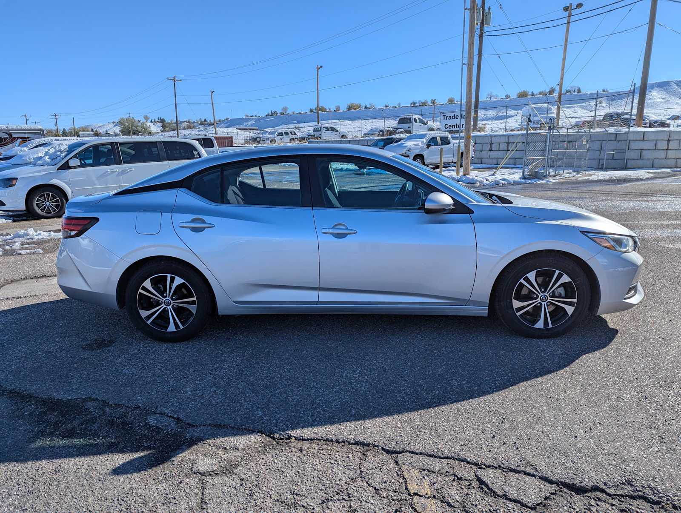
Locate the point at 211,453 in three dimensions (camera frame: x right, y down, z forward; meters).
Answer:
(-0.71, 1.07, 2.65)

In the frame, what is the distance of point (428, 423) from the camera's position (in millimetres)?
2877

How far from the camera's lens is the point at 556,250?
3.87m

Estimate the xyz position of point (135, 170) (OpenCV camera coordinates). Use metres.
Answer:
(-4.69, -1.97, 11.12)

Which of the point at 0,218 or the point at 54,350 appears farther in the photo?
the point at 0,218

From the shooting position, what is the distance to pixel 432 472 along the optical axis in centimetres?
246

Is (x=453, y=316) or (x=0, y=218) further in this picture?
(x=0, y=218)

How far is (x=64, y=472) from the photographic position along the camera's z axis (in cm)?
252

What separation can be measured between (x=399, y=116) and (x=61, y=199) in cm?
5857

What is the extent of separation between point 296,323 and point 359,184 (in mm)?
1402

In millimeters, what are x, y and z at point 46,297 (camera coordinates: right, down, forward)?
(-3275, 459, 5398)

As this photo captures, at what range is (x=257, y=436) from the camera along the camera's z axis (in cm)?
280

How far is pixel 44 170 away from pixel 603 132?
21.4 m

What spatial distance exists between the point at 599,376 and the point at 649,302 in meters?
2.03

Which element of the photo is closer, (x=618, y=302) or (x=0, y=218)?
(x=618, y=302)

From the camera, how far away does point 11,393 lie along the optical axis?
3318 mm

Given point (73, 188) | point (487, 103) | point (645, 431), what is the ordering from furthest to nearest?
1. point (487, 103)
2. point (73, 188)
3. point (645, 431)

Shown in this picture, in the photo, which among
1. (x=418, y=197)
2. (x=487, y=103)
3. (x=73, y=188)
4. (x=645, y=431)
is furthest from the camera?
(x=487, y=103)

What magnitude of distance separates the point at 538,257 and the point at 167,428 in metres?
2.96

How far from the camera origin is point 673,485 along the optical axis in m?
2.33

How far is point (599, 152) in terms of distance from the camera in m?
21.5

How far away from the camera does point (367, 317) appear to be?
4586 mm

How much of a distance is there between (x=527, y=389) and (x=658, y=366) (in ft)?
3.68
